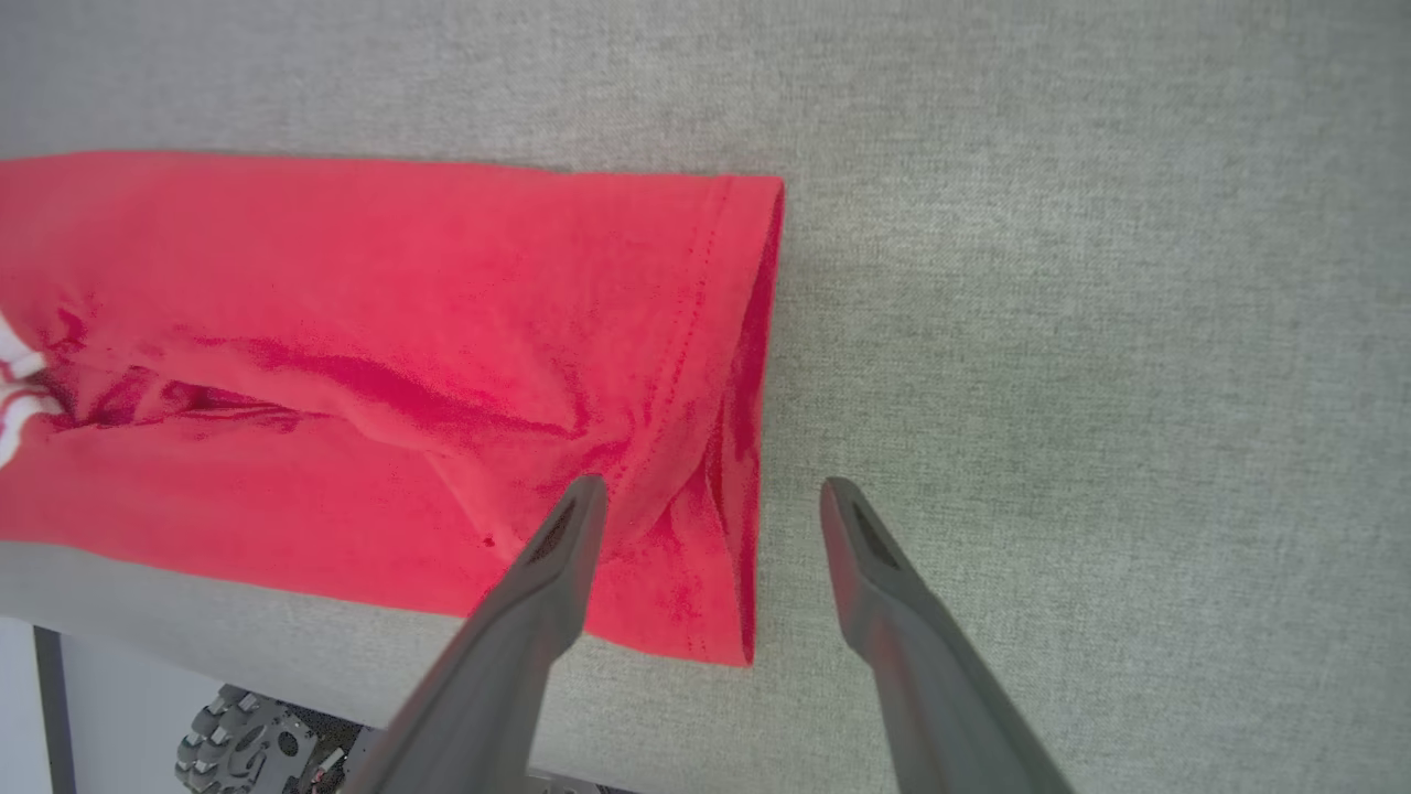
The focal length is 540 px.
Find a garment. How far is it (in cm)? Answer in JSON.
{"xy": [335, 349], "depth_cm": 16.2}
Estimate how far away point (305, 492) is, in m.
0.183
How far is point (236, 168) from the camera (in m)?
0.170
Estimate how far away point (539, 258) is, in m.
0.139
